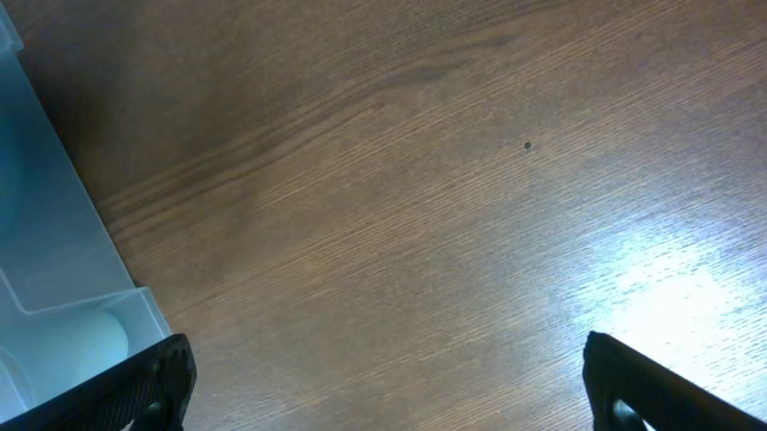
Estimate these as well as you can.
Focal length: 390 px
Q1. Relative to my fingertips, how far to the side is the container seen at (80, 321), in mm? Digits only. Count right as positive.
A1. -202

Q2. how far do the fingers have to go forward to get to the container seen at (80, 321)
(Unit: mm) Digits only.
A2. 132

